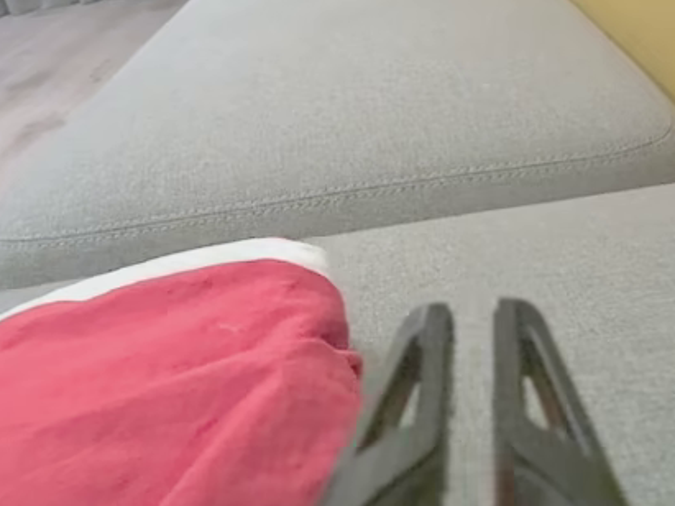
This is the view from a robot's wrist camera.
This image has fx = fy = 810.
How far is pixel (532, 188) from where the picture was taken?
(A) 46.6 in
(B) 22.0 in
(C) 32.1 in
(D) 15.1 in
(B) 22.0 in
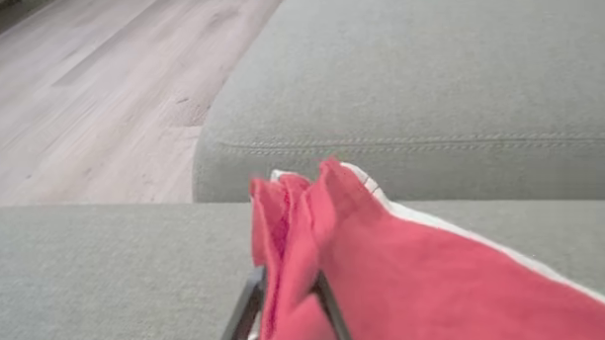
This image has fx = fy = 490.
How far is pixel (81, 1) from where the picture was taken?
(A) 101.3 in
(B) 219.0 in
(C) 148.9 in
(D) 322.0 in
(A) 101.3 in
